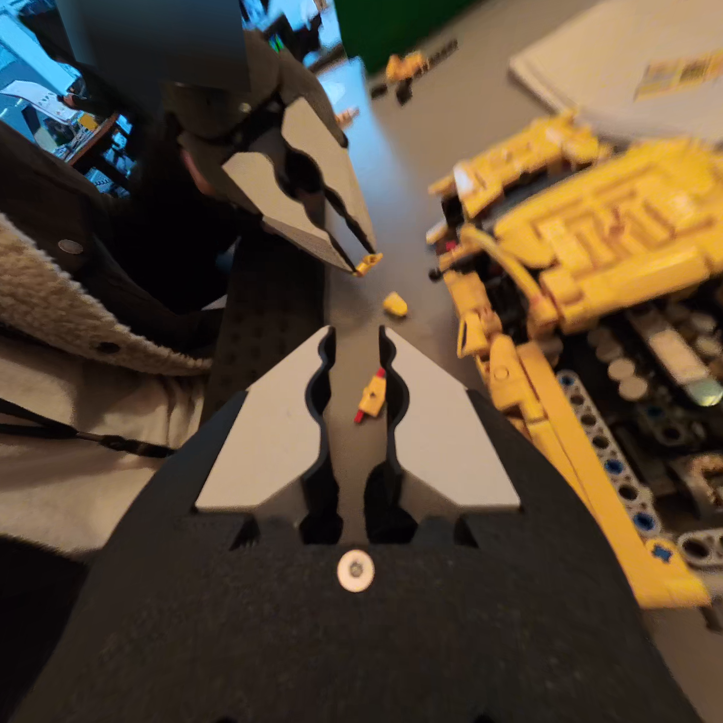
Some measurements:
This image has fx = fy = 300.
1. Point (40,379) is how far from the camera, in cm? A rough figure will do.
22 centimetres.
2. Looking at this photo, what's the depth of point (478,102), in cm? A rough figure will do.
29 centimetres.
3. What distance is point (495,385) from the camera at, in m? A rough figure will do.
0.13 metres.
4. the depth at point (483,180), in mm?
185 millimetres.
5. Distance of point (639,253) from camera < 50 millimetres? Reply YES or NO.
NO.
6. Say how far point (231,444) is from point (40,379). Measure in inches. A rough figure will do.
10 inches.
